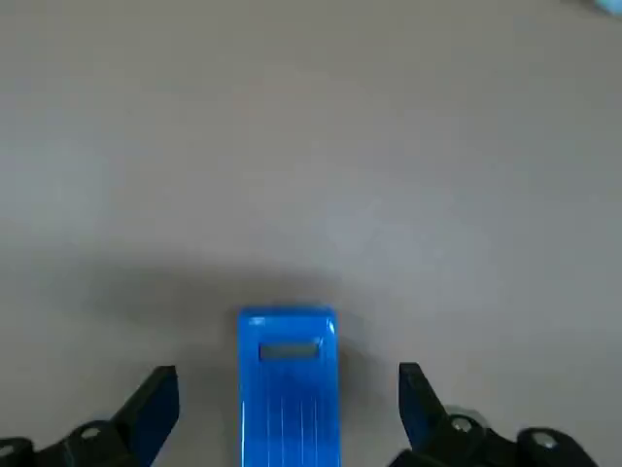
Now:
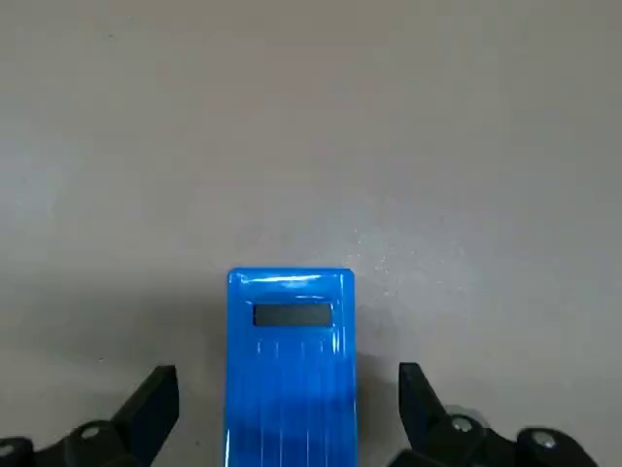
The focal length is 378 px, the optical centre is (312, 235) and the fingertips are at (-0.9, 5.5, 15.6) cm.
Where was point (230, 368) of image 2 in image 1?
[242, 391]
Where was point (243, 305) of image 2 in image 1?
[251, 344]
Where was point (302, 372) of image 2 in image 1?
[296, 392]
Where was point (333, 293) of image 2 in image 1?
[322, 333]
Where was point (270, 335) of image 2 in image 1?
[272, 365]
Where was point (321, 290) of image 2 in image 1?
[312, 332]
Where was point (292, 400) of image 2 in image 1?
[289, 413]
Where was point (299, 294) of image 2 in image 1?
[295, 336]
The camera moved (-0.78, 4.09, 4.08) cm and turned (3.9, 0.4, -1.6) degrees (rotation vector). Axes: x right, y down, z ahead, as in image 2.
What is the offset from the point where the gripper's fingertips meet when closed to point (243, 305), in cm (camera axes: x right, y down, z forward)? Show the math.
Same point in image 1: (251, 344)
Lens distortion: small
Without the rotation = (251, 344) rotated by (-3.9, -0.4, 1.6) degrees = (243, 371)
Disparity in y = 371 - 305 = 66 px
Pixels from centre = 371 - 235 = 136 px
Depth = (focal length × move down - pixels from centre × move ahead) / disparity = (378 × 4.09 - 136 × 4.08) / 66 = (1546.02 - 554.88) / 66 = 991.14 / 66 = 15.0 cm
Right of the camera = (x - centre x) × depth / focal length = (243 - 312) × 15.0 / 378 = -2.7 cm
Down from the camera = (y - centre y) × depth / focal length = (305 - 235) × 15.0 / 378 = 2.8 cm
From the fingertips = (right, down, depth) - fingertips = (-2.7, 2.8, 15.0) - (-0.9, 5.5, 15.6) = (-1.8, -2.7, -0.6) cm
Would the fingertips close on that exact spot? no
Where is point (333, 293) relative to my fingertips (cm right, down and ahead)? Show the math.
Same point in image 1: (322, 333)
Lens distortion: small
Without the rotation = (322, 333) rotated by (-3.9, -0.4, 1.6) degrees = (316, 361)
Disparity in y = 361 - 293 = 68 px
Pixels from centre = 361 - 235 = 126 px
Depth = (focal length × move down - pixels from centre × move ahead) / disparity = (378 × 4.09 - 126 × 4.08) / 68 = (1546.02 - 514.08) / 68 = 1031.94 / 68 = 15.2 cm
Right of the camera = (x - centre x) × depth / focal length = (333 - 312) × 15.2 / 378 = 0.8 cm
Down from the camera = (y - centre y) × depth / focal length = (293 - 235) × 15.2 / 378 = 2.3 cm
From the fingertips = (right, down, depth) - fingertips = (0.8, 2.3, 15.2) - (-0.9, 5.5, 15.6) = (1.7, -3.2, -0.4) cm
Would the fingertips close on that exact spot? no
